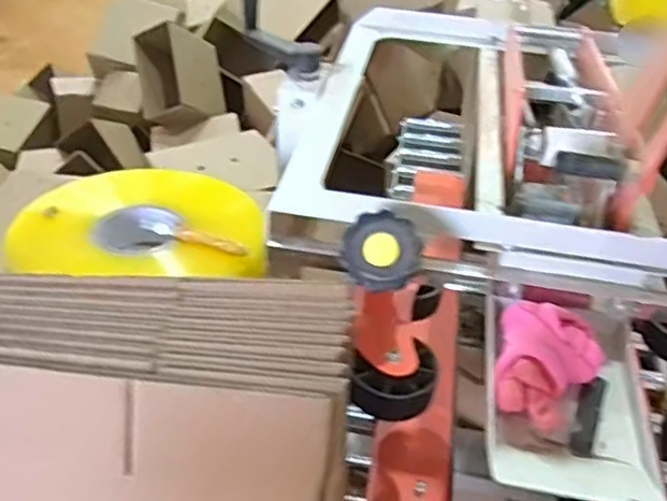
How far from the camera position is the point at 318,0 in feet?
8.573

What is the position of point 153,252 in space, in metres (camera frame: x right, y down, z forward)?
(-0.184, 0.002, 0.713)

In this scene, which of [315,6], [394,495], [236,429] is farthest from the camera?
[315,6]

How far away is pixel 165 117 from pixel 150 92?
0.302 feet

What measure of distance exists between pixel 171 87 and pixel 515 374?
199.3 centimetres

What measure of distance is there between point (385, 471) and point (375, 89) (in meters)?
1.593

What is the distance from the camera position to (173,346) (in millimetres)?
536

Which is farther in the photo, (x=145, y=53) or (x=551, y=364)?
(x=145, y=53)

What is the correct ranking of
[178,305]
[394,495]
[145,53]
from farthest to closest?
[145,53], [394,495], [178,305]

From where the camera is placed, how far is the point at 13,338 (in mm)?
529

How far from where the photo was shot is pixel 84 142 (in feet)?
6.971

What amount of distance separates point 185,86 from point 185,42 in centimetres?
17.2

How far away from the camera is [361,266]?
57.8 cm

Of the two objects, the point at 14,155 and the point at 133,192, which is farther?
the point at 14,155

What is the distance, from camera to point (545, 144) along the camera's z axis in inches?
25.68

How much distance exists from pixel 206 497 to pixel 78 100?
2284mm

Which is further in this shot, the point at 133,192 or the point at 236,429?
the point at 133,192

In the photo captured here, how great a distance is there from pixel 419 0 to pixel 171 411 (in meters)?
1.740

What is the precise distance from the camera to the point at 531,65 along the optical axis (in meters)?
1.013

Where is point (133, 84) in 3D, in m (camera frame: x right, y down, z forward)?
(-0.715, -0.594, 2.509)

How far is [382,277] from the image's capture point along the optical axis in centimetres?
57.5

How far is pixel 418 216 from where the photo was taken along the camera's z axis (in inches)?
24.70

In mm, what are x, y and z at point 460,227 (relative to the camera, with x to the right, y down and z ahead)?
(113, -21, 626)
